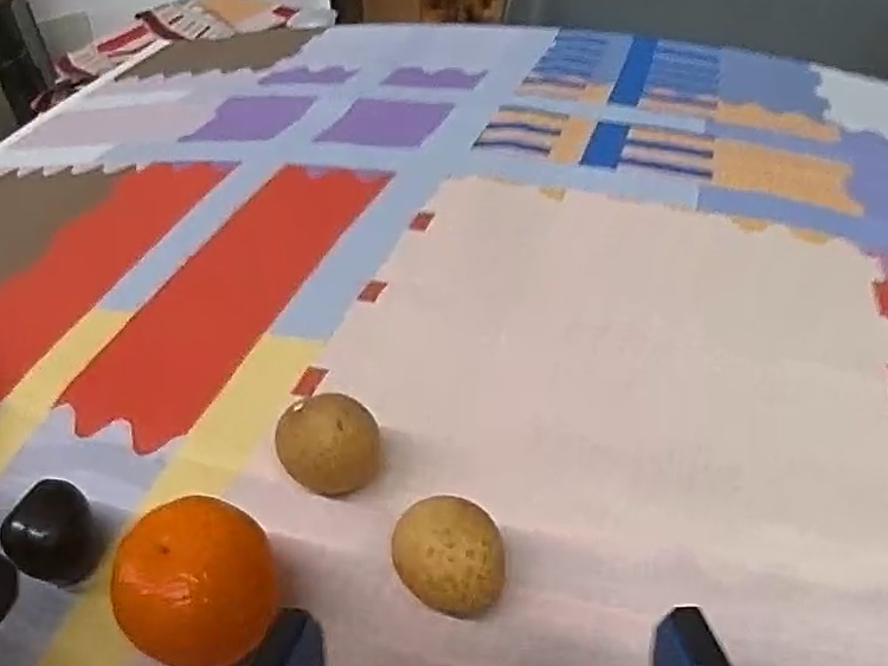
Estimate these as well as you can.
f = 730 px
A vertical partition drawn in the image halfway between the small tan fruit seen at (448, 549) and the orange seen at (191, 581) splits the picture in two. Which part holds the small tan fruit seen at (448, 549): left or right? right
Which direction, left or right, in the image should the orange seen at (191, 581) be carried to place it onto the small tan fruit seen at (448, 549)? right
